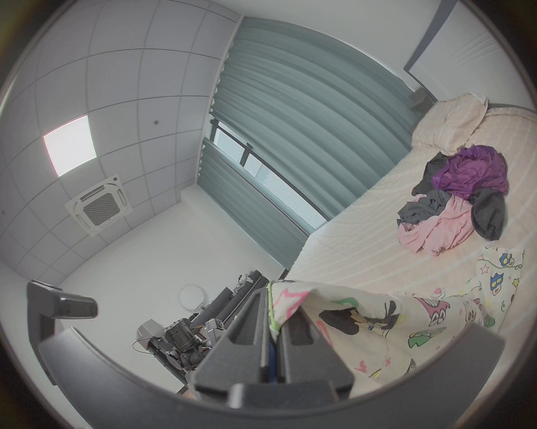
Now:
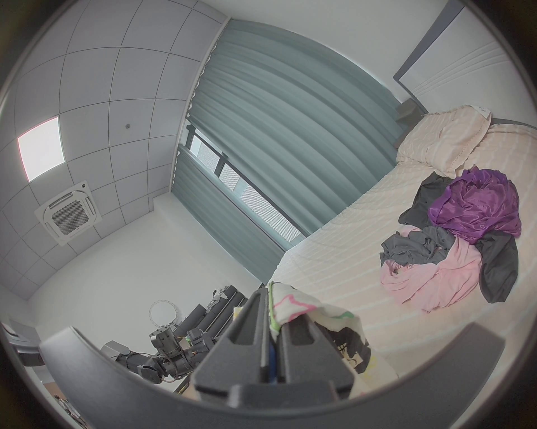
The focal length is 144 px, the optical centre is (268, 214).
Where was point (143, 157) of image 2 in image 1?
[171, 151]
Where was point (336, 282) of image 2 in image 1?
[360, 249]
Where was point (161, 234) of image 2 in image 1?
[189, 223]
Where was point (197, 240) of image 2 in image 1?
[223, 228]
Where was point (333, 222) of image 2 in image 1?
[355, 204]
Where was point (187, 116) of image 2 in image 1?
[210, 111]
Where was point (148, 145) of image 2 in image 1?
[175, 140]
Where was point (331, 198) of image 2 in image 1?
[352, 183]
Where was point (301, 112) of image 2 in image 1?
[321, 103]
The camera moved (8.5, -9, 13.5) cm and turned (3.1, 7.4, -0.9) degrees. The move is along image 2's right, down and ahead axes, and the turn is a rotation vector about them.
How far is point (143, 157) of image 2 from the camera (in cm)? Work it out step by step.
In image 1: (171, 151)
Lens distortion: too large to triangulate
Estimated depth ≈ 174.9 cm
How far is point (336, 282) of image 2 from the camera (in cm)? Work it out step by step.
In image 1: (360, 249)
Lens distortion: too large to triangulate
Estimated depth ≈ 60.5 cm
